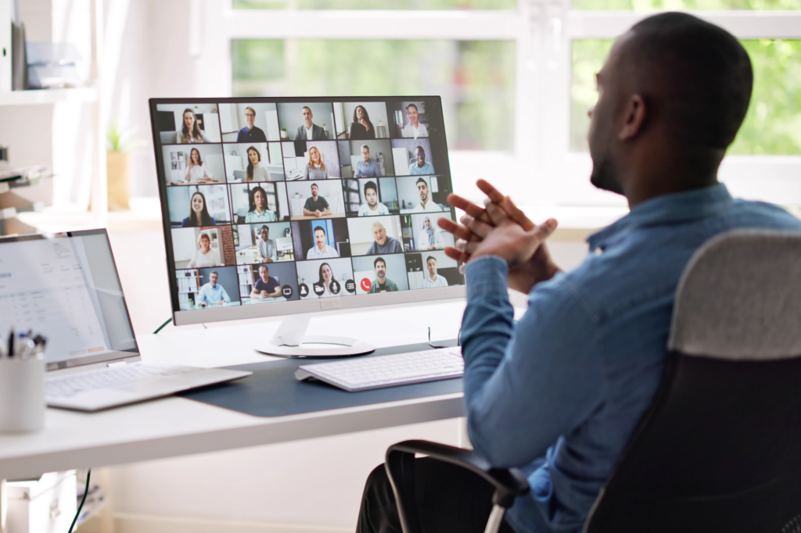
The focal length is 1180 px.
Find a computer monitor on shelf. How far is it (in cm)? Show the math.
Position in the image: (303, 209)
Edges: (162, 204), (455, 213)
Apparent span = sqrt((455 - 162)^2 + (213 - 204)^2) = 293 px
Physical span: about 53.3 cm
Depth = focal length * physical span / apparent span = 1180 * 53.3 / 293 = 214.7 cm
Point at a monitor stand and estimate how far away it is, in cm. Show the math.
Position in the image: (299, 339)
Edges: (260, 342), (374, 347)
Apparent span = sqrt((374 - 260)^2 + (347 - 342)^2) = 114 px
Physical span: about 21.4 cm
Depth = focal length * physical span / apparent span = 1180 * 21.4 / 114 = 221.5 cm
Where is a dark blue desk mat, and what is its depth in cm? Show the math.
Position in the image: (310, 395)
Edges: (177, 395), (461, 380)
Apparent span = sqrt((461 - 177)^2 + (395 - 380)^2) = 284 px
Physical span: about 45.9 cm
Depth = focal length * physical span / apparent span = 1180 * 45.9 / 284 = 190.7 cm
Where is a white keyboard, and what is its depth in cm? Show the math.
Position in the image: (386, 369)
Edges: (296, 377), (463, 363)
Apparent span = sqrt((463 - 296)^2 + (377 - 363)^2) = 168 px
Physical span: about 28.5 cm
Depth = focal length * physical span / apparent span = 1180 * 28.5 / 168 = 200.2 cm
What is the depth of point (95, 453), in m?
1.682
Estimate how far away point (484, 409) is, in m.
1.649
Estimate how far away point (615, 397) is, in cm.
156.7
